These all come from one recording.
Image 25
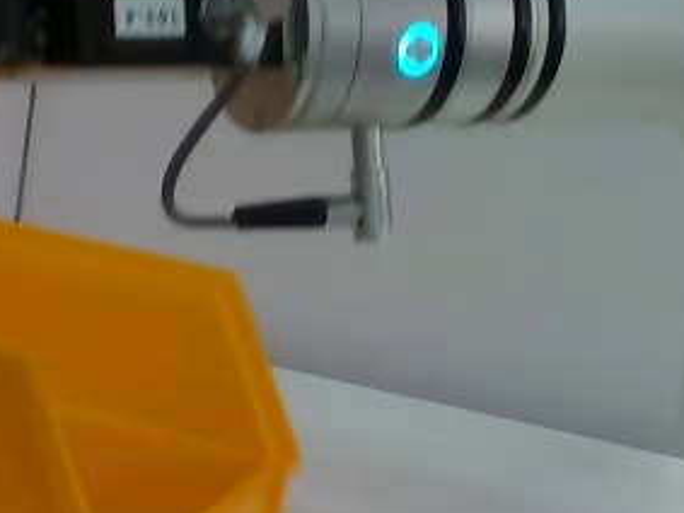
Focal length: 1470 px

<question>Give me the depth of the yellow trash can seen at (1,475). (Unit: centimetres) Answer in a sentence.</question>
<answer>The depth of the yellow trash can seen at (1,475) is 40.4 cm.</answer>
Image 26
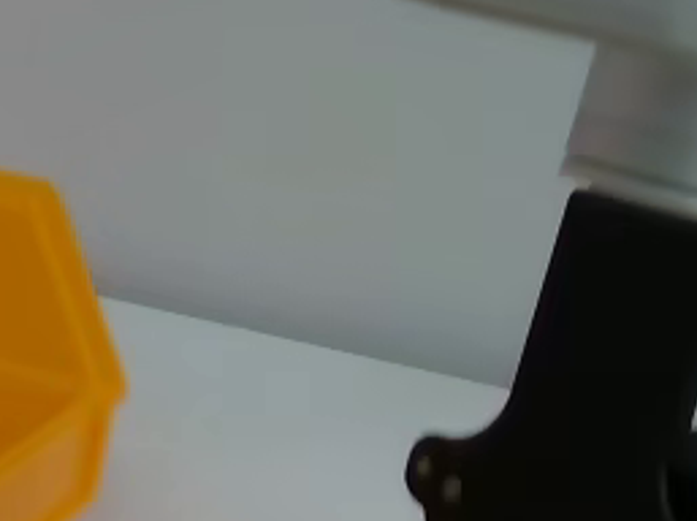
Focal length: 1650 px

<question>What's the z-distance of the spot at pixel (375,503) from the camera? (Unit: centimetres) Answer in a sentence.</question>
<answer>From the viewpoint of this photo, the spot at pixel (375,503) is 63.7 cm away.</answer>
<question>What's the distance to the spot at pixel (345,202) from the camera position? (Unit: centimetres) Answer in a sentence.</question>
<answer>The distance between the lens and the spot at pixel (345,202) is 83.4 cm.</answer>
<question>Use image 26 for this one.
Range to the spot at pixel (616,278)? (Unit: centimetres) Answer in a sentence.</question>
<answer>From the lens, the spot at pixel (616,278) is about 39.4 cm away.</answer>
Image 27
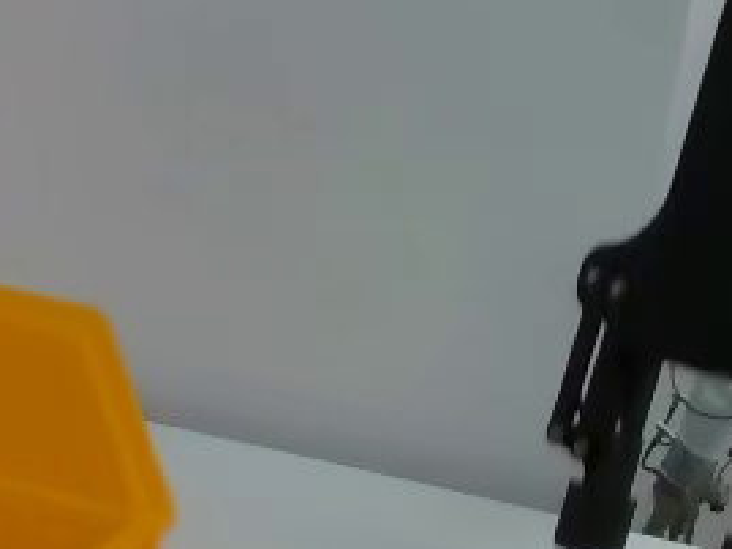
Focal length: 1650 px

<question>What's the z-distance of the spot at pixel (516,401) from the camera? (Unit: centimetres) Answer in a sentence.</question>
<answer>Seen from the camera, the spot at pixel (516,401) lies at a depth of 83.3 cm.</answer>
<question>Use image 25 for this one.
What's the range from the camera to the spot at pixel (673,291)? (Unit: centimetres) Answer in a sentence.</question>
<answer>The spot at pixel (673,291) sits 80.6 cm from the camera.</answer>
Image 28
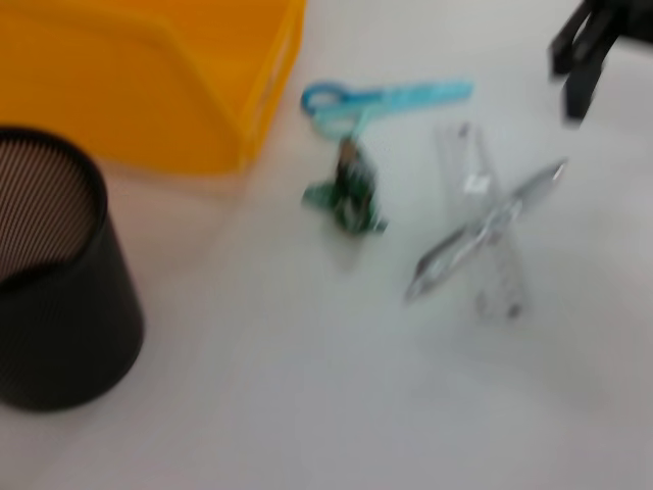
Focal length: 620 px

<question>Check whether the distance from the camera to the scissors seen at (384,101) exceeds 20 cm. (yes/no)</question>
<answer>yes</answer>
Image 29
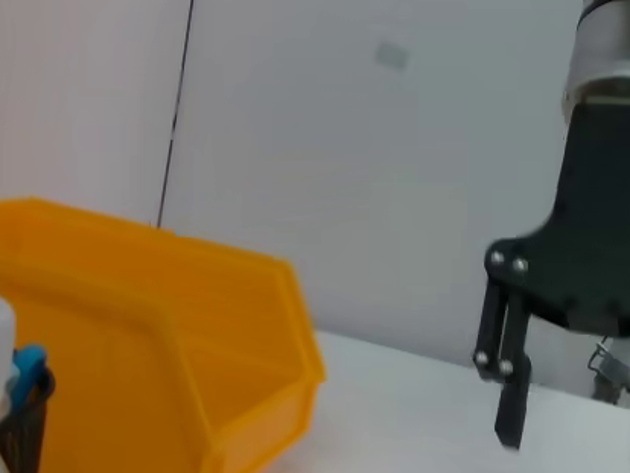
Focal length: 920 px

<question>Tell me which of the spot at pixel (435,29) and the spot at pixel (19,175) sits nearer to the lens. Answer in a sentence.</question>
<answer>Between the spot at pixel (435,29) and the spot at pixel (19,175), the one that comes first in depth is the spot at pixel (19,175).</answer>
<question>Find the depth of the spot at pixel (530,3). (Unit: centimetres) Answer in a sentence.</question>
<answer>Measured from the camera, the spot at pixel (530,3) is 78.7 cm away.</answer>
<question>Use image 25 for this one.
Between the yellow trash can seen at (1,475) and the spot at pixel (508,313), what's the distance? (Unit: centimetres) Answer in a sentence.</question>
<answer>As the crow flies, the yellow trash can seen at (1,475) to the spot at pixel (508,313) is 46.3 cm.</answer>
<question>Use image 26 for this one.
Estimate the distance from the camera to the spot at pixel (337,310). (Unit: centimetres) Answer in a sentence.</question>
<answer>Relative to the camera, the spot at pixel (337,310) sits at a depth of 84.7 cm.</answer>
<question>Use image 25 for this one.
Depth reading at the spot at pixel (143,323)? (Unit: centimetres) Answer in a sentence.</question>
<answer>The spot at pixel (143,323) sits 52.7 cm from the camera.</answer>
